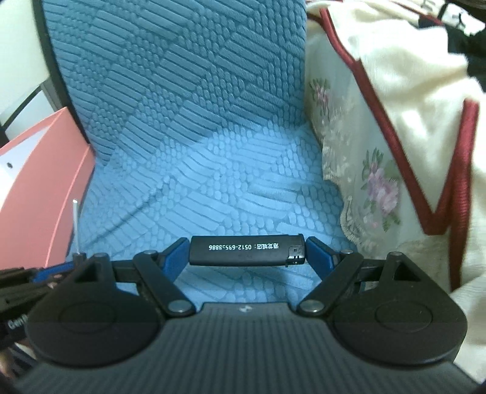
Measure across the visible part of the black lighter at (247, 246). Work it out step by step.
True size ≈ 2.0 cm
Endpoints: (247, 235), (247, 266)
Size in pixels = 266 − 235 = 31 px
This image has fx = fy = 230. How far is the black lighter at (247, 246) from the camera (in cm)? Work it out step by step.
Distance = focal length × true size ÷ size in pixels = 230 × 2.0 ÷ 31 = 14.8 cm
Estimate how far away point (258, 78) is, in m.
0.281
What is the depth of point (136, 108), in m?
0.285
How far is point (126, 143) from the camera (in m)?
0.312
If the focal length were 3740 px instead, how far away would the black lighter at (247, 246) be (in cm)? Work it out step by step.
Distance = focal length × true size ÷ size in pixels = 3740 × 2.0 ÷ 31 = 241.3 cm
